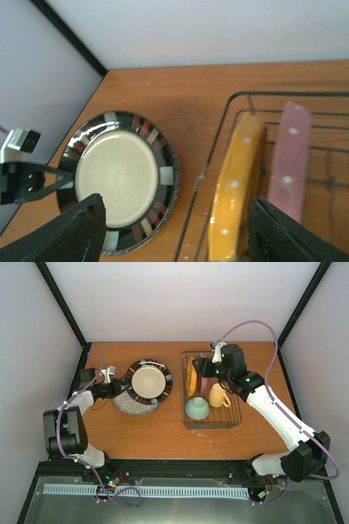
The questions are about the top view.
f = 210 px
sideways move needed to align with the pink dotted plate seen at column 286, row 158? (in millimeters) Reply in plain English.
Maybe 96 mm right.
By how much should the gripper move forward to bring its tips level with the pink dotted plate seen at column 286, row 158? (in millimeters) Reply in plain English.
86 mm or so.
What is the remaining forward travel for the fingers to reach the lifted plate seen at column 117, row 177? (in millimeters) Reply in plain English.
216 mm or so.
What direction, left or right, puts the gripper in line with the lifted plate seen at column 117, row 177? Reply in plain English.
Left, as far as I can tell.
